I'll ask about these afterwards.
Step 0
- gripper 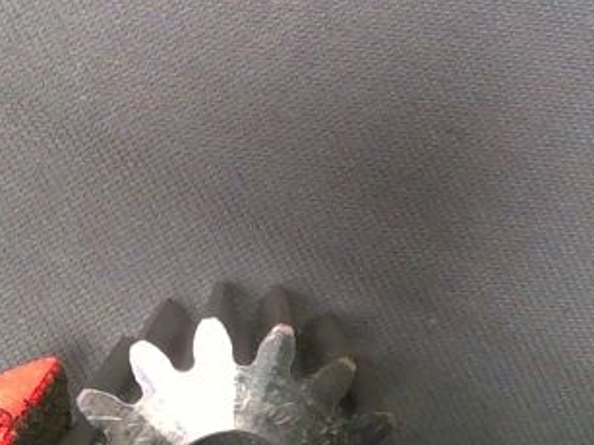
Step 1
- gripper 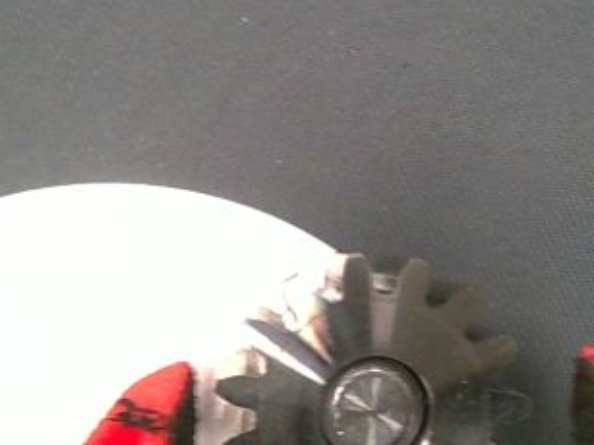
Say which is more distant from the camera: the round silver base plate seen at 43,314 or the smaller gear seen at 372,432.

the round silver base plate

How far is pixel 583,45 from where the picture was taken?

14.2 cm

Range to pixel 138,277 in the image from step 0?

10.9 cm

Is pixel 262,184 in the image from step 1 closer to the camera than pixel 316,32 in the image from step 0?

no

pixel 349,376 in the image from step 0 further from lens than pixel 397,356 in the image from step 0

no

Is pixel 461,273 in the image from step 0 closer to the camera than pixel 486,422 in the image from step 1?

no

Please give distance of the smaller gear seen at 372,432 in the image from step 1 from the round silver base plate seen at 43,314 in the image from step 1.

6.2 cm

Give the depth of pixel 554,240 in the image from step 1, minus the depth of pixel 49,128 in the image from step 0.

3.6 cm

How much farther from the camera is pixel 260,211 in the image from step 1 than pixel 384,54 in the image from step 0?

2.2 cm

